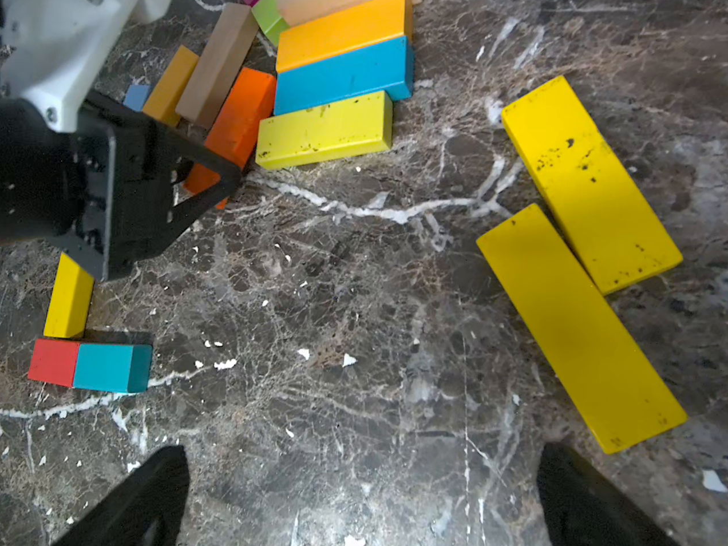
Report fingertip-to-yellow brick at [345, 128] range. 6.7 inches
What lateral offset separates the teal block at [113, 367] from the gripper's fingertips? Left 6.6 inches
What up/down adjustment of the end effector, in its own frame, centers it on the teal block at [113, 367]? Down 4.0 inches
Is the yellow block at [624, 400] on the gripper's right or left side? Right
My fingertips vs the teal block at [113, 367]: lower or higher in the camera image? Lower
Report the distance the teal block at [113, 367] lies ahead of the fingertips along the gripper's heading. 5.3 inches
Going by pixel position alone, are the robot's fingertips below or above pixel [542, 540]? Above
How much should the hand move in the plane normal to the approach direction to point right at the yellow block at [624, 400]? Right 3.8 inches, then down 1.0 inches
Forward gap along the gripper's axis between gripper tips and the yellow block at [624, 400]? 1.6 inches
